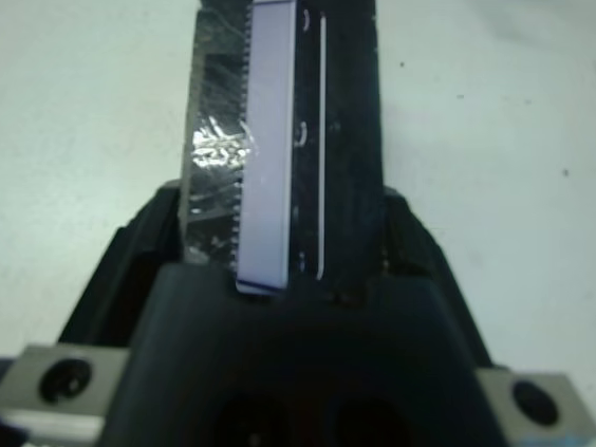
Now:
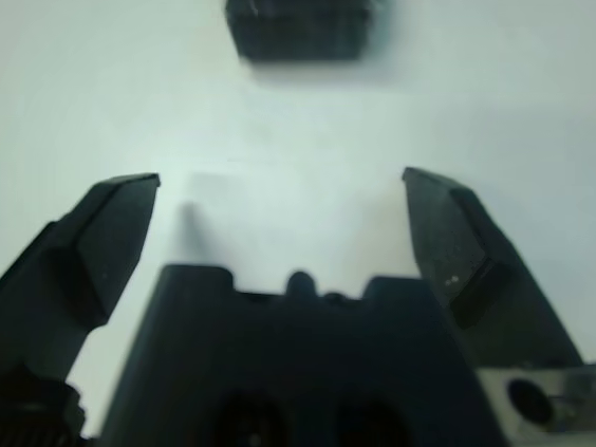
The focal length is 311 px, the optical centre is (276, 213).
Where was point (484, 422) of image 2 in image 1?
on the gripper
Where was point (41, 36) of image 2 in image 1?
out of view
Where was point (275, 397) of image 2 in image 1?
on the gripper
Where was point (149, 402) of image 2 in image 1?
on the gripper
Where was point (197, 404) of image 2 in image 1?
on the gripper
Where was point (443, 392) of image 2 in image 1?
on the gripper
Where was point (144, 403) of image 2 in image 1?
on the gripper
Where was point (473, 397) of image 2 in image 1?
on the gripper
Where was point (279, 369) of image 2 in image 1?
on the gripper
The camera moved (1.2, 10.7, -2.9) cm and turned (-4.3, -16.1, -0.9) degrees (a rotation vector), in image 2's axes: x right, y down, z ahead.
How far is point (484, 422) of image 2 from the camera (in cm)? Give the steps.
In image 1: it moves with the camera, so can't triangulate
Estimated depth: about 4.1 cm
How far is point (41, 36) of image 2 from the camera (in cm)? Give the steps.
In image 1: out of view, so can't triangulate
Estimated depth: about 16.1 cm
